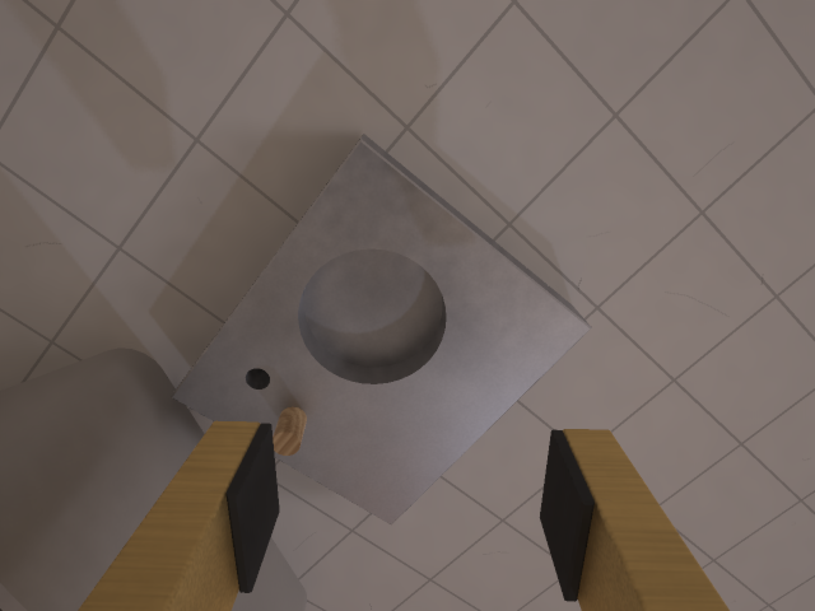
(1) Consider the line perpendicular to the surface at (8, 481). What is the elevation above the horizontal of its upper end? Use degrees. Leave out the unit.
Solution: 0
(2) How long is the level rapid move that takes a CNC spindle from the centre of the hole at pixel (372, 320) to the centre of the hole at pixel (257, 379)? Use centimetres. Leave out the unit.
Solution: 3.5
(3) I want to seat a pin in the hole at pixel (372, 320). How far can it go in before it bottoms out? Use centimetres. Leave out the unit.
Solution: 0.9
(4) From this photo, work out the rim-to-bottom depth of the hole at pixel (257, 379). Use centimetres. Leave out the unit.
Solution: 0.9
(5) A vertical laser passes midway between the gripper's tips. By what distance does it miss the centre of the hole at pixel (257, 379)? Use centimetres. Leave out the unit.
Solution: 3.9
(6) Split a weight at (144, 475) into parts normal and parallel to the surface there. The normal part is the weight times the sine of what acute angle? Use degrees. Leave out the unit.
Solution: 0
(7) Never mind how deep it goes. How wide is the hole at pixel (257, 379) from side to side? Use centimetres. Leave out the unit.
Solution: 0.7
